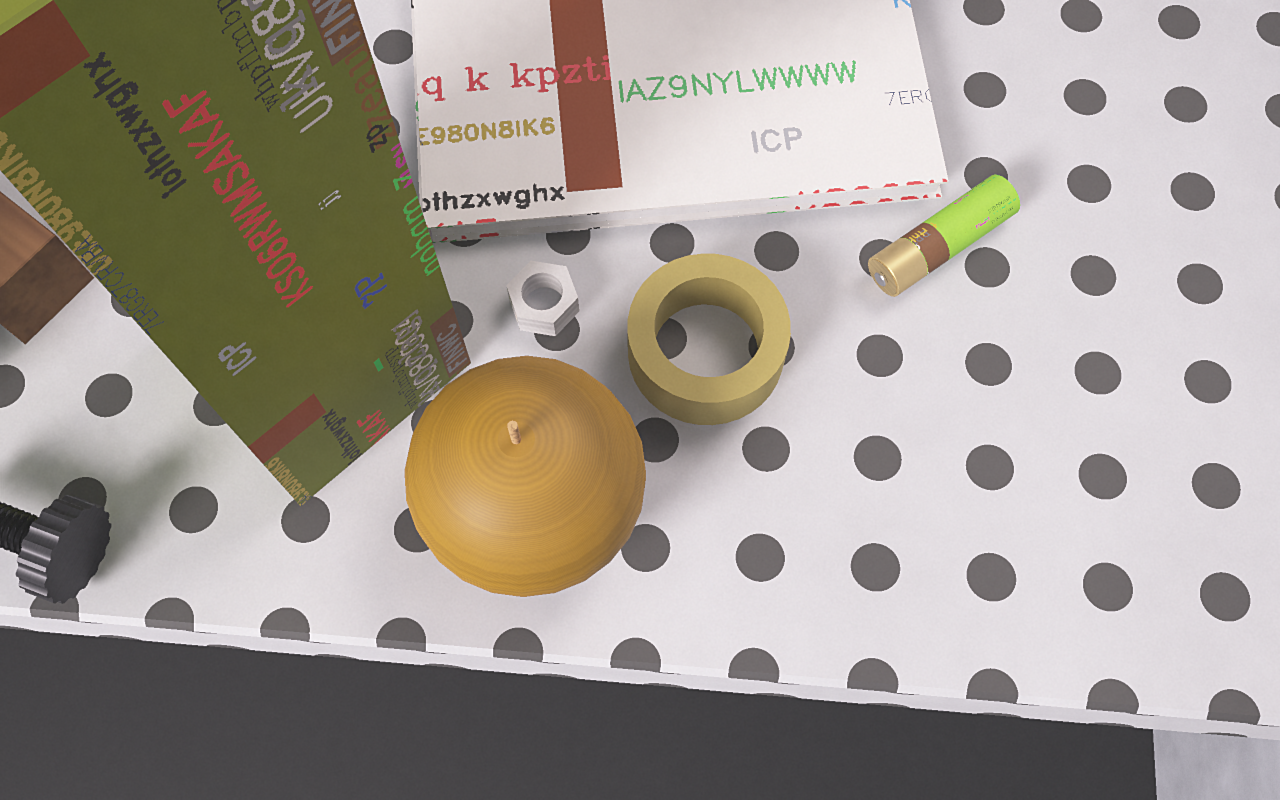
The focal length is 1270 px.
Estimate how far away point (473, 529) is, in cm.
31.4
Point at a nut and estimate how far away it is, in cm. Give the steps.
Location: (542, 279)
Edge pixels: (530, 261), (556, 334)
Size in the image = √((556 - 530)² + (334 - 261)²) = 77 px
Physical size ≈ 2.4 cm
Depth = focal length × physical size / size in the image = 1270 × 2.4 / 77 = 39.6 cm
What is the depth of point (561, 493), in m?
0.31
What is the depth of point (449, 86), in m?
0.41
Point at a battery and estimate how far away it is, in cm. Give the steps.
Location: (944, 235)
Edge pixels: (875, 282), (1013, 188)
Size in the image = √((1013 - 875)² + (282 - 188)²) = 167 px
Physical size ≈ 5.3 cm
Depth = focal length × physical size / size in the image = 1270 × 5.3 / 167 = 40.3 cm
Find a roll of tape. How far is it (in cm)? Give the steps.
Location: (725, 292)
Edge pixels: (709, 254), (709, 424)
Size in the image = 424 - 254 = 170 px
Physical size ≈ 5.1 cm
Depth = focal length × physical size / size in the image = 1270 × 5.1 / 170 = 38.1 cm
